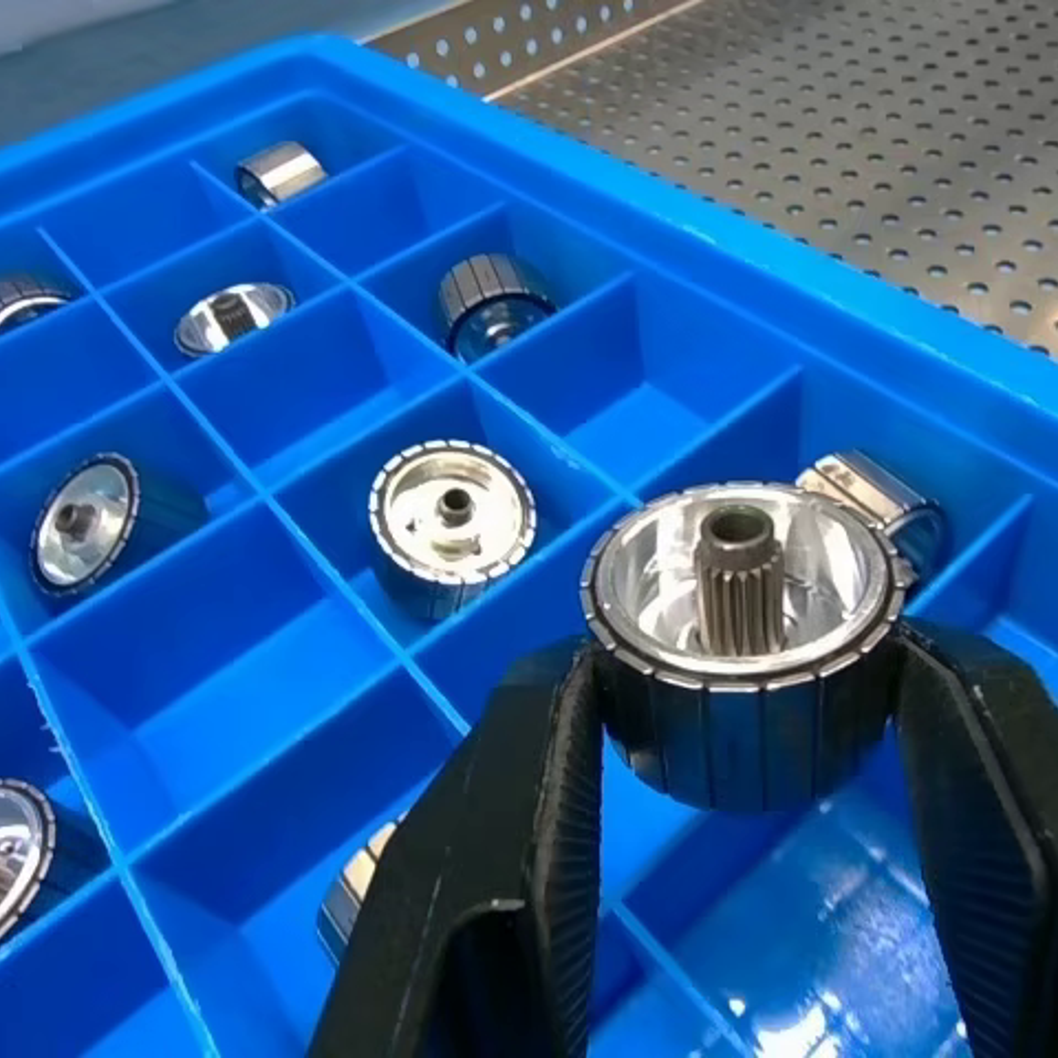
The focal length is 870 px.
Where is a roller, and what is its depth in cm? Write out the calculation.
Position in the image: (739, 644)
Edge pixels: (747, 486), (747, 810)
Size in the image = 810 - 486 = 324 px
Actual size ≈ 3.7 cm
Distance = focal length · actual size / size in the image = 870 · 3.7 / 324 = 9.9 cm
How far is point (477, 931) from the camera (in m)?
0.060
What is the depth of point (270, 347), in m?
0.211
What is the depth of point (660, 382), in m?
0.220
